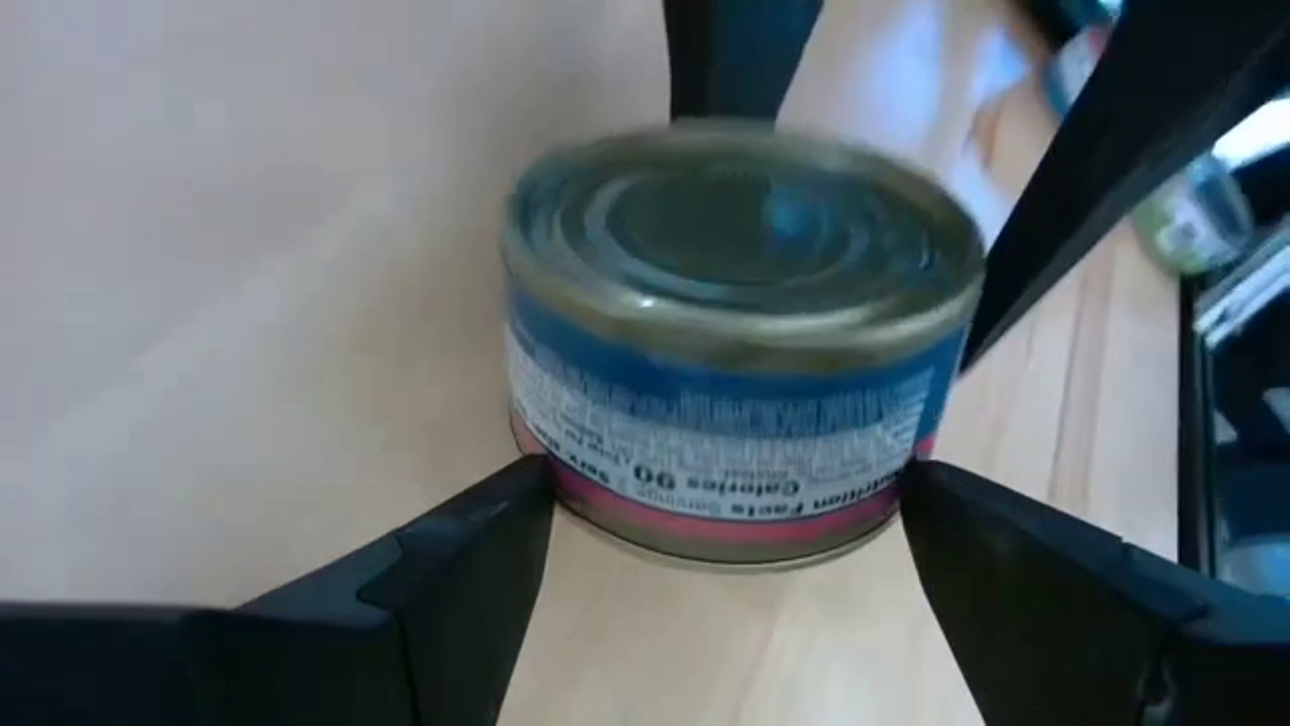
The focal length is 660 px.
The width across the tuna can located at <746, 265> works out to 6 centimetres.
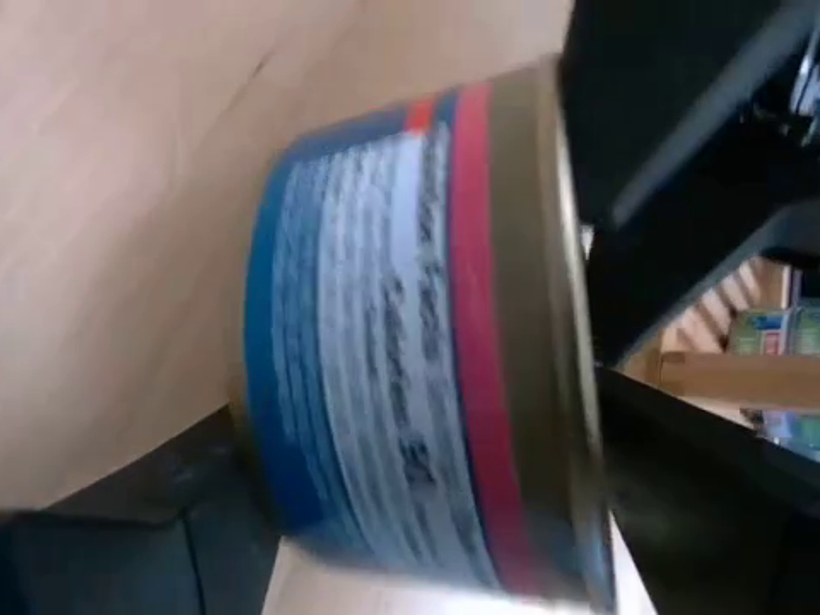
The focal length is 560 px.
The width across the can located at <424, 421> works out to 5 centimetres.
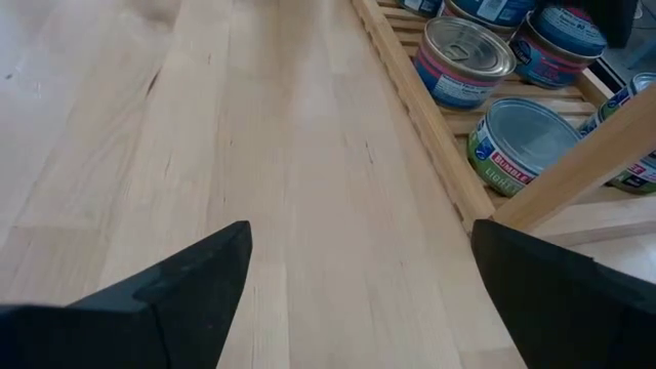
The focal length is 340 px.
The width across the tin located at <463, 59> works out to 8 centimetres.
